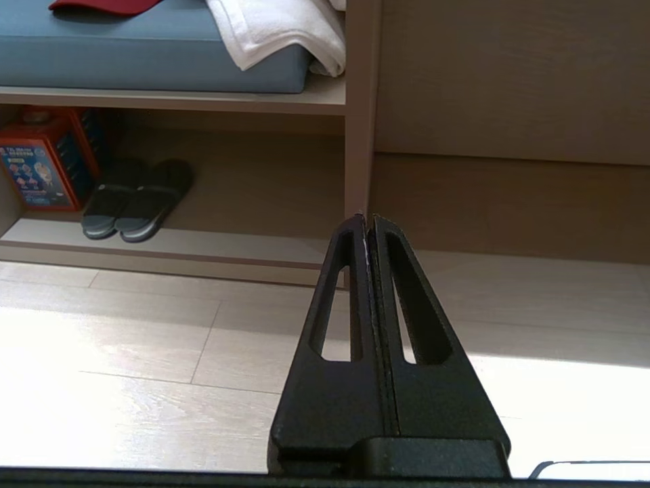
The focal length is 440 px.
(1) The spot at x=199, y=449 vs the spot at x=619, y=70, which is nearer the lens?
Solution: spot at x=199, y=449
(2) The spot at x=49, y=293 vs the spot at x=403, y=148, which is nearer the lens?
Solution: spot at x=49, y=293
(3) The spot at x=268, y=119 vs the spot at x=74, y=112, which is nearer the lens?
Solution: spot at x=74, y=112
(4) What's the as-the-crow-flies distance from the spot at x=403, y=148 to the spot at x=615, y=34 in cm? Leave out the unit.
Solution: 55.9
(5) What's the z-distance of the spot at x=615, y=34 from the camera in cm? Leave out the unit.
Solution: 100.6
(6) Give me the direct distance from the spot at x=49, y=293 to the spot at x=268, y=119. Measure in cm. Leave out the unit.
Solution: 69.2
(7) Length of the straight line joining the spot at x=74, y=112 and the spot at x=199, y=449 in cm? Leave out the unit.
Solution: 79.1
